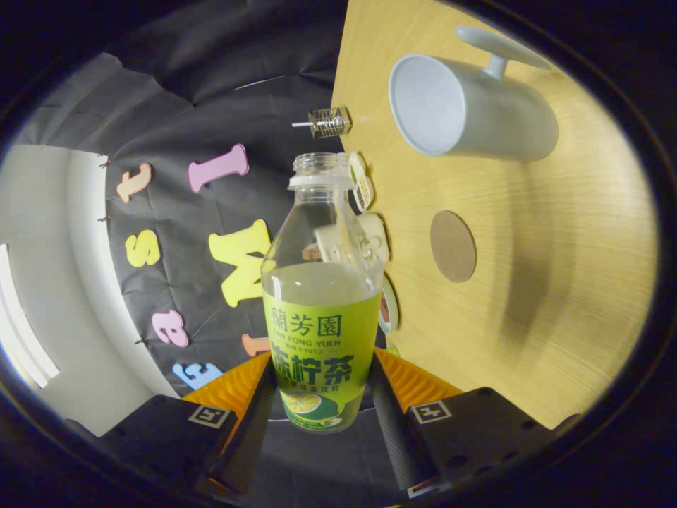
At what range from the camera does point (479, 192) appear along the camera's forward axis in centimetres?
18.9

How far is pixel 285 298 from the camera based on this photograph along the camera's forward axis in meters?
0.086

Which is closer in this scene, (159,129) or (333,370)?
(333,370)

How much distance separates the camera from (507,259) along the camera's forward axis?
0.169 m

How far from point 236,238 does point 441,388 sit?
2.734 ft

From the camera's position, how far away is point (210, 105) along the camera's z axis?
0.664 metres

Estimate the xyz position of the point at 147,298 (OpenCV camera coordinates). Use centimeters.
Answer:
(-91.4, 23.9, 77.7)

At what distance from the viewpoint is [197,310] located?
31.63 inches

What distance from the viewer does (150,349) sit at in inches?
31.24

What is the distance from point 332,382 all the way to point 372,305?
48 mm

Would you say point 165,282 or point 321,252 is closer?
point 321,252

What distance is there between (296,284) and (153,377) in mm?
1604

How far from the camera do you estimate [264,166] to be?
74.7 centimetres

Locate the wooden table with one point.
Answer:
[541, 297]

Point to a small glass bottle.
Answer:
(328,121)

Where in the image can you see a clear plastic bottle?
(321, 297)

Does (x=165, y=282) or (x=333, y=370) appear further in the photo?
(x=165, y=282)

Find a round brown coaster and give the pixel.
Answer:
(452, 247)

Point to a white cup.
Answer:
[472, 106]

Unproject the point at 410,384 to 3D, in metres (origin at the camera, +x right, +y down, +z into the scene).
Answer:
(0.034, 0.068, 0.084)

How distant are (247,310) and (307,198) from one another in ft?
2.766

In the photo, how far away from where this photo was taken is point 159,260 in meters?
0.759
